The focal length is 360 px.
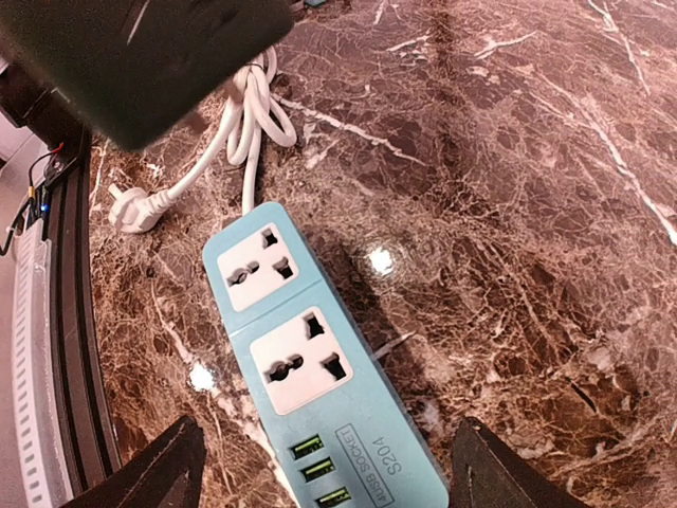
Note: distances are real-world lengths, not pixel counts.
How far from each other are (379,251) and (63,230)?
12.14 inches

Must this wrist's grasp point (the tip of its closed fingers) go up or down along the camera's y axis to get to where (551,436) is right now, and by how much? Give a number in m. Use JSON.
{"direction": "down", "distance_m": 0.023}

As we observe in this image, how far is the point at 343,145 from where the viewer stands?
0.223m

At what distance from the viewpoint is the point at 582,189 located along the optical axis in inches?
6.30

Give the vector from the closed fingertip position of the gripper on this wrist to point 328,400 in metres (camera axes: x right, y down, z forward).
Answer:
(-0.001, 0.001, 0.031)

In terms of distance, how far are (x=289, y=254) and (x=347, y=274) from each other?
0.117 ft

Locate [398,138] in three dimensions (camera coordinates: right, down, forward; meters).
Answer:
(0.043, -0.072, 0.212)

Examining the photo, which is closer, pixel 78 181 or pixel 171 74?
pixel 171 74

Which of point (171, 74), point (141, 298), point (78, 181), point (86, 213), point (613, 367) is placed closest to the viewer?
point (171, 74)

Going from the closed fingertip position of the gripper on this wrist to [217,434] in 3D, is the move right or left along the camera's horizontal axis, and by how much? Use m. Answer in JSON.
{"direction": "left", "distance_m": 0.056}

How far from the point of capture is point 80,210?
296 mm

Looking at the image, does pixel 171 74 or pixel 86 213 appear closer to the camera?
pixel 171 74

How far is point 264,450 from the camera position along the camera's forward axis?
0.493 feet

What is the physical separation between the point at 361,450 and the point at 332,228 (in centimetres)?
11.7

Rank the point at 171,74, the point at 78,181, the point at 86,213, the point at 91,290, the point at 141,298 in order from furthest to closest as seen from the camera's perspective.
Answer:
the point at 78,181, the point at 86,213, the point at 91,290, the point at 141,298, the point at 171,74

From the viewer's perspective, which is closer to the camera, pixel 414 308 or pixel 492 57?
pixel 414 308

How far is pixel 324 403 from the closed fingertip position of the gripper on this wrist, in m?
0.031

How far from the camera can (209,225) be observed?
225 mm

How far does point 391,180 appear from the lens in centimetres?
19.9

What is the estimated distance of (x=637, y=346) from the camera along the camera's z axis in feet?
0.388

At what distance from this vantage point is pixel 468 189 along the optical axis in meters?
0.181

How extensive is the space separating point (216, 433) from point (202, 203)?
0.490 ft

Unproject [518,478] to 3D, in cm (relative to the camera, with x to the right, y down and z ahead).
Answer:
(4.0, 4.7, 5.9)

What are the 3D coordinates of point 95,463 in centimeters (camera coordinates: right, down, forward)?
(-14.6, 13.0, 16.9)

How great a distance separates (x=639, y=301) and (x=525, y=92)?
151 mm

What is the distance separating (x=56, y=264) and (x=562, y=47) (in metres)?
0.472

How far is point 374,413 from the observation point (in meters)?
0.118
